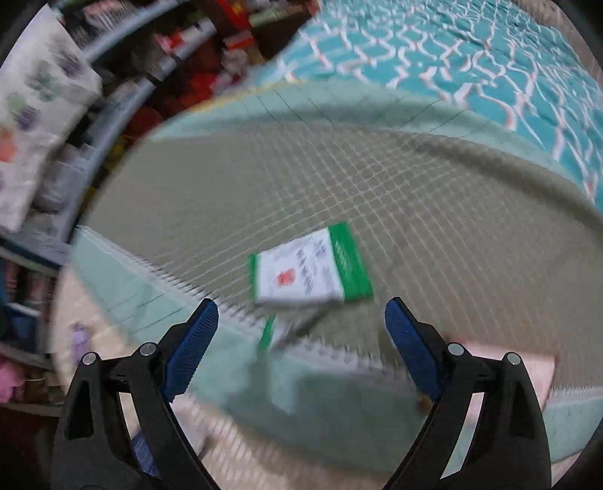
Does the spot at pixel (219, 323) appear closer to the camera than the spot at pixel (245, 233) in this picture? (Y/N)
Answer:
Y
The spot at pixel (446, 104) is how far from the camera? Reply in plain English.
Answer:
The distance between the lens and the spot at pixel (446, 104) is 209mm.
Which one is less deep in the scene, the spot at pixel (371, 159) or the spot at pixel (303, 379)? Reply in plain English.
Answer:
Out of the spot at pixel (371, 159) and the spot at pixel (303, 379), closest to the camera is the spot at pixel (303, 379).
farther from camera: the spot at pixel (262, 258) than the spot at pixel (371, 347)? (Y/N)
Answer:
Y
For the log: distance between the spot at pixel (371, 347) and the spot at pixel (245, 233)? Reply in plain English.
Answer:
As the crow flies, the spot at pixel (371, 347) to the spot at pixel (245, 233) is 157mm.
